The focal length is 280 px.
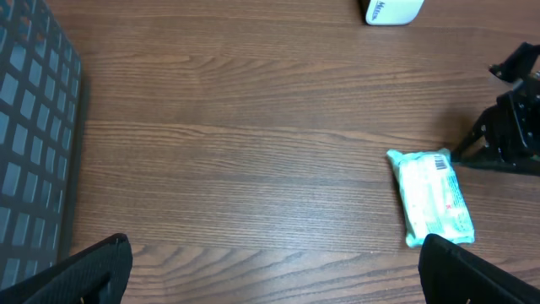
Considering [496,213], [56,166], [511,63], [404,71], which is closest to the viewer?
[56,166]

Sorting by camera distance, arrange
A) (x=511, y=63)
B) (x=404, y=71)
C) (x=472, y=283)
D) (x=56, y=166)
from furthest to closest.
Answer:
(x=404, y=71)
(x=511, y=63)
(x=56, y=166)
(x=472, y=283)

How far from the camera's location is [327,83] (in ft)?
1.380

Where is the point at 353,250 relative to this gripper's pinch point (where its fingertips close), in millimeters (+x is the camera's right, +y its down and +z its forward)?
(99, 82, 229)

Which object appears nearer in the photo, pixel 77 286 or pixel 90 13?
pixel 77 286

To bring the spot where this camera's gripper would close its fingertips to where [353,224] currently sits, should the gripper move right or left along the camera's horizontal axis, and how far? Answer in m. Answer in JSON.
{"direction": "right", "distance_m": 0.103}

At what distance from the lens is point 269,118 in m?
0.392

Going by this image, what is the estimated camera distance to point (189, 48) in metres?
0.439

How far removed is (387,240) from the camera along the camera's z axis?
0.330m

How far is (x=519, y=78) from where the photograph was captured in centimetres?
30.6

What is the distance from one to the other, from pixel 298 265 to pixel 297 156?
13.6cm

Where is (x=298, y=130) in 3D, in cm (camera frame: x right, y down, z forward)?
(3.8, -3.1, 38.6)

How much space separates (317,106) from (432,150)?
0.171 meters

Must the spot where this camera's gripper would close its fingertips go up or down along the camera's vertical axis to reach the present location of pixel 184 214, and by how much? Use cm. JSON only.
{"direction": "down", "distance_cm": 4.2}

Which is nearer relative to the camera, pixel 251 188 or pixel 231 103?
pixel 251 188

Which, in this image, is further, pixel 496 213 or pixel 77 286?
pixel 496 213

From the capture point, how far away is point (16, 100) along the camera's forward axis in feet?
0.766

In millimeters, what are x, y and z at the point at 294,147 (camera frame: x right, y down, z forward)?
(33, -7, 375)

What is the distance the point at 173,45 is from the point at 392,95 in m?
0.355

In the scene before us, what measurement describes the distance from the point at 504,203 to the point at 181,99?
0.460 meters

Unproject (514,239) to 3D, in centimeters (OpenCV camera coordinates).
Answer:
(30.1, 10.7, 33.6)

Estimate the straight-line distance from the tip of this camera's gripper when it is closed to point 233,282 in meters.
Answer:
0.242

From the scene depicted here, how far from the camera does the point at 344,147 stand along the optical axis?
0.378m

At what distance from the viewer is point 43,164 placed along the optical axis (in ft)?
0.858

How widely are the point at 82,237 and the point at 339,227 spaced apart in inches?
12.06

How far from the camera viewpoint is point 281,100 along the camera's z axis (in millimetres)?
405

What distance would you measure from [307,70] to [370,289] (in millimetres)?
313
